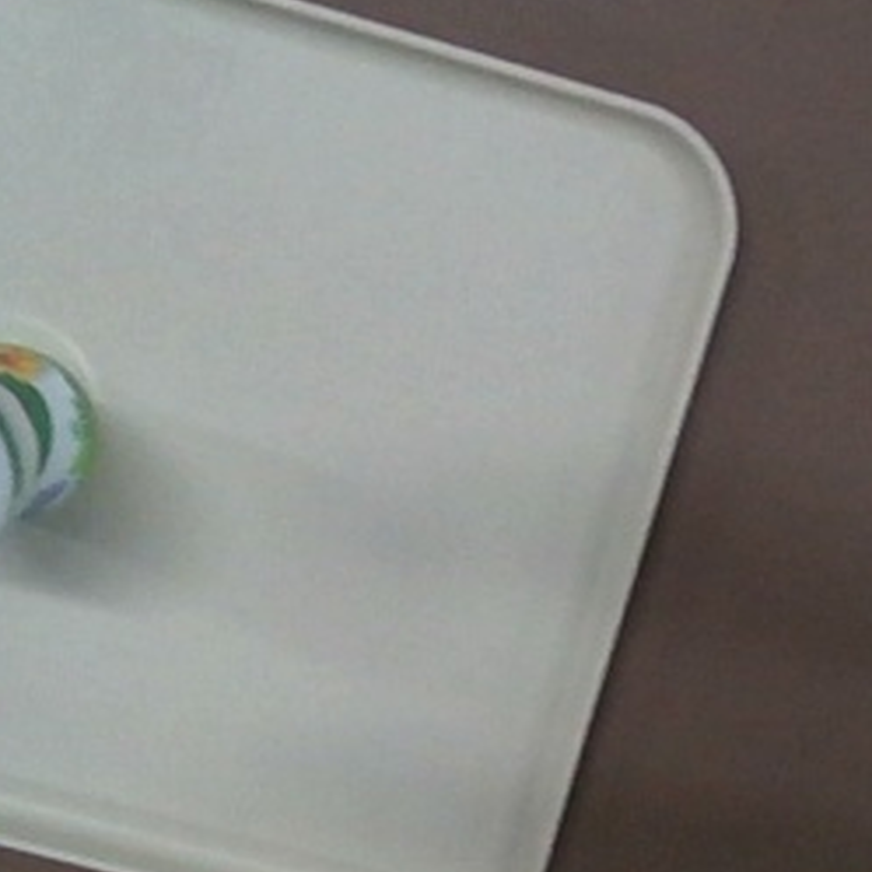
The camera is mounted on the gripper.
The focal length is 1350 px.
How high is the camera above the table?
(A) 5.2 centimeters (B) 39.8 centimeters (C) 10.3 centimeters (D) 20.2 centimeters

(B)

